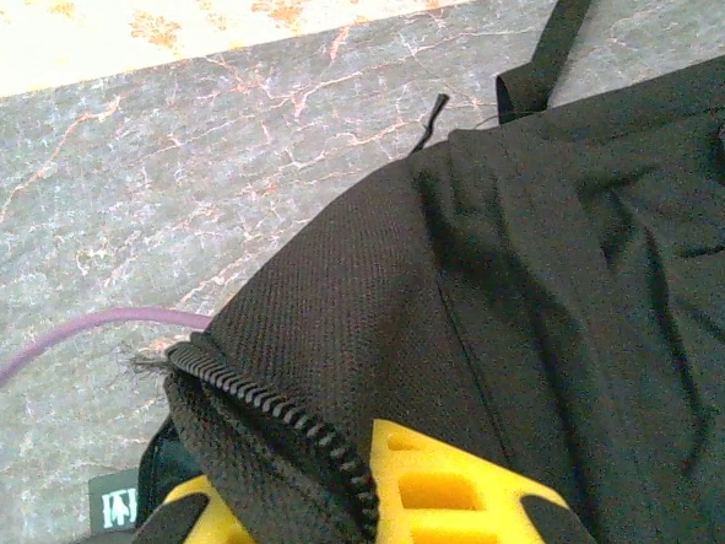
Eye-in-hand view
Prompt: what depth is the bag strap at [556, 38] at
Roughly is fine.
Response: The z-distance from the camera to the bag strap at [556, 38] is 39 cm.

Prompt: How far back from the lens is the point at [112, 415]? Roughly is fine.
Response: From where the picture was taken, the point at [112, 415] is about 44 cm away.

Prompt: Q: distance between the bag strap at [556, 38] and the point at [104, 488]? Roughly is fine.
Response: Going straight from the bag strap at [556, 38] to the point at [104, 488] covers 54 cm.

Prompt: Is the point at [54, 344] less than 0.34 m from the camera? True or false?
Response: false

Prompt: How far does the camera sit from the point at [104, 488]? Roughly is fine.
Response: Looking through the camera, the point at [104, 488] is about 42 cm away.

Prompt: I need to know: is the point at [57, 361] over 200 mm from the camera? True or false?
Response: true

